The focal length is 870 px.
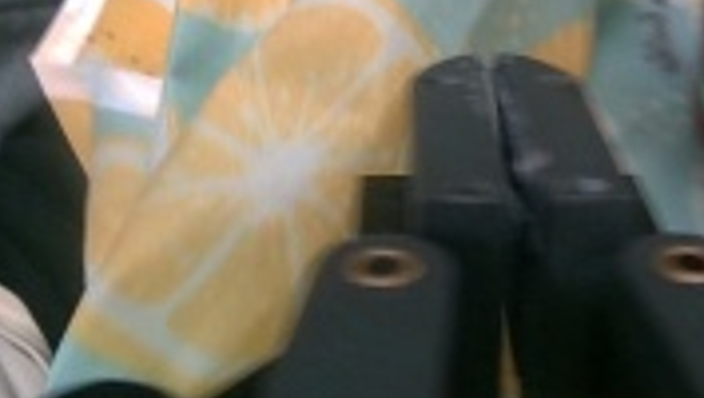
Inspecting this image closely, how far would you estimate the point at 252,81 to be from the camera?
0.345 feet

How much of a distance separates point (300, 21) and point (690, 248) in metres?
0.057

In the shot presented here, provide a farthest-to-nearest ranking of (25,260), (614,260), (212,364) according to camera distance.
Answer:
(25,260) > (212,364) > (614,260)

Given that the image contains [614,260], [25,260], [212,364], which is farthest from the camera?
[25,260]

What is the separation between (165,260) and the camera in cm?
9.9

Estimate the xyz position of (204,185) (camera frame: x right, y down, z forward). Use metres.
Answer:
(-0.016, -0.002, 0.101)

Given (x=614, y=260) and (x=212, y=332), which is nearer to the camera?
(x=614, y=260)

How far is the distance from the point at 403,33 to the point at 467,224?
39 millimetres

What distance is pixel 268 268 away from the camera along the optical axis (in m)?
0.099

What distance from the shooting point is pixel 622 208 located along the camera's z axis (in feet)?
0.255

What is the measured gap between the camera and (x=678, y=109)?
150 mm

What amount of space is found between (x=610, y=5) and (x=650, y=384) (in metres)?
0.109

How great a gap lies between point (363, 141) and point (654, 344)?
46mm

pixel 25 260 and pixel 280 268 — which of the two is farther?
pixel 25 260

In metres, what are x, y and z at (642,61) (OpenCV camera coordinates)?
(0.054, -0.025, 0.154)

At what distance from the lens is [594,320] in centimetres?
7.8

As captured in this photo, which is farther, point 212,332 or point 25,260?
point 25,260

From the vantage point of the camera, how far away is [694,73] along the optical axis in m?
0.151

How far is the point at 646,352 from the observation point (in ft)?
0.217

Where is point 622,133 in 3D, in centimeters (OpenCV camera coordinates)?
(4.9, -1.2, 15.1)

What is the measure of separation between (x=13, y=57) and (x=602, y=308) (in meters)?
0.293

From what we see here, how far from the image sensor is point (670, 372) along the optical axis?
6.2 cm
